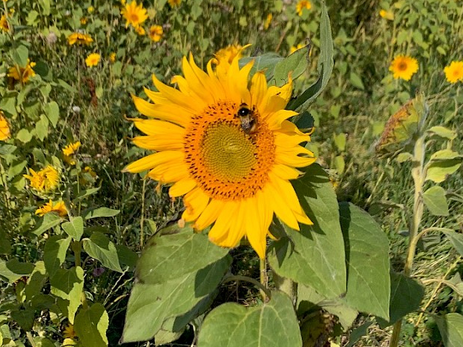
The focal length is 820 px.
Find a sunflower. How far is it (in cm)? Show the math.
Location: (225, 150)
Endpoints: (176, 76), (297, 229)
Size in pixels = sqrt((297 - 176)^2 + (229 - 76)^2) = 195 px
Actual size: about 15.7 cm
Depth = focal length * actual size / size in pixels = 820 * 15.7 / 195 = 66.0 cm
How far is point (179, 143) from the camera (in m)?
0.666
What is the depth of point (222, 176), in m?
0.656
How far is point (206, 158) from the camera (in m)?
0.660
